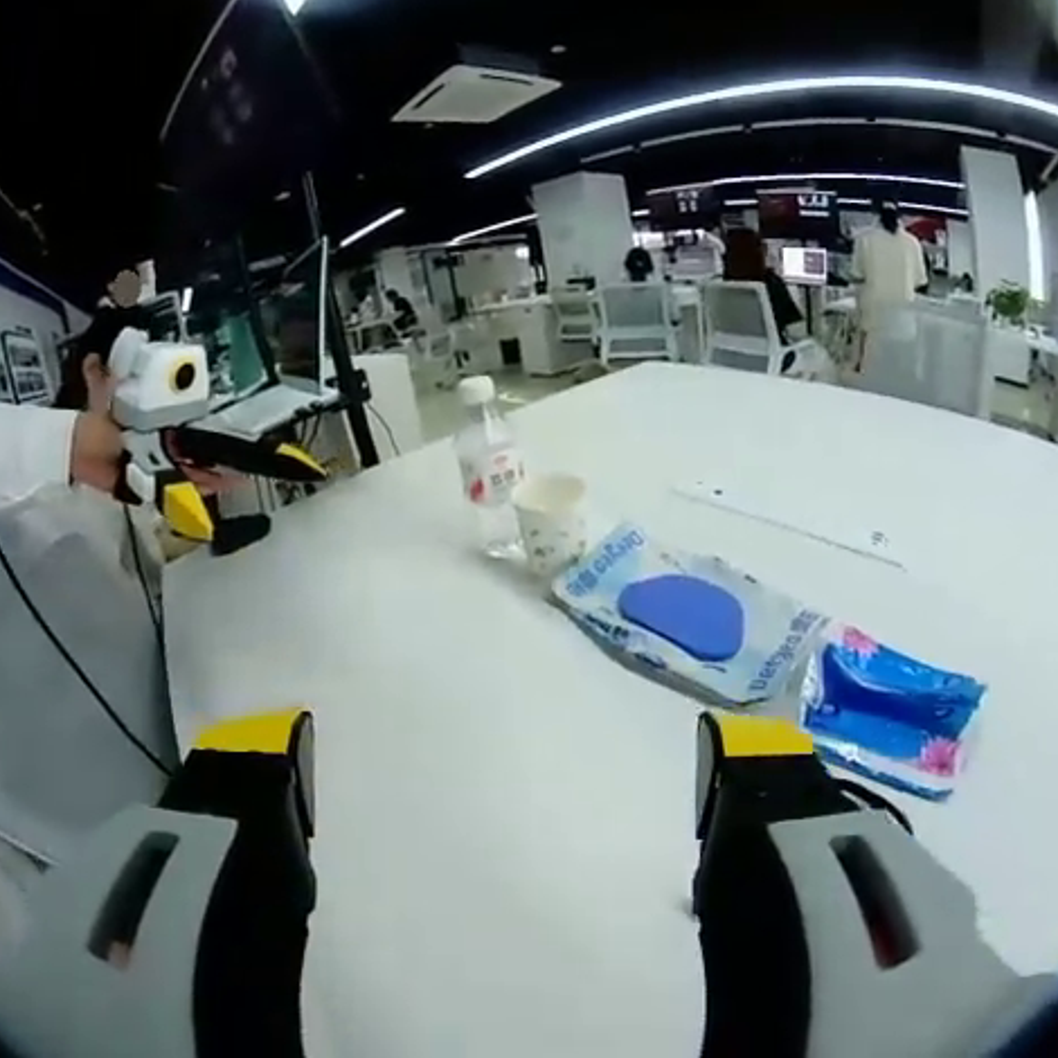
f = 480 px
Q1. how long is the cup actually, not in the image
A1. ~0.092 meters

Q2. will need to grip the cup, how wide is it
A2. ~0.053 meters

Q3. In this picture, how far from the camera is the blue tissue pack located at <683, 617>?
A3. ~0.335 meters

